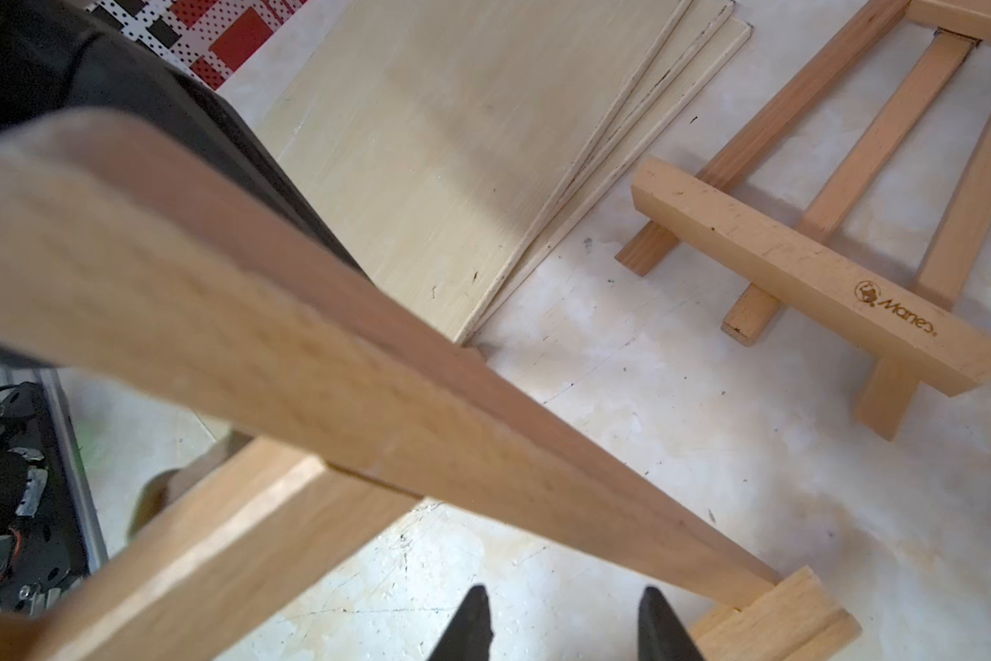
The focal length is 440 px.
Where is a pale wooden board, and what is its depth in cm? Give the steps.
Pixel: (725, 43)
Opposite edges: (501, 287), (743, 22)
Size in pixels = sqrt((743 - 501)^2 + (287 - 22)^2) = 359 px
Physical size ≈ 24.9 cm
Distance from the camera = focal length * physical size / size in pixels = 440 * 24.9 / 359 = 30.5 cm
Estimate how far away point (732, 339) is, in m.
0.264
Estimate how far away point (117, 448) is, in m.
0.371
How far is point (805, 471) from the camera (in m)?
0.236
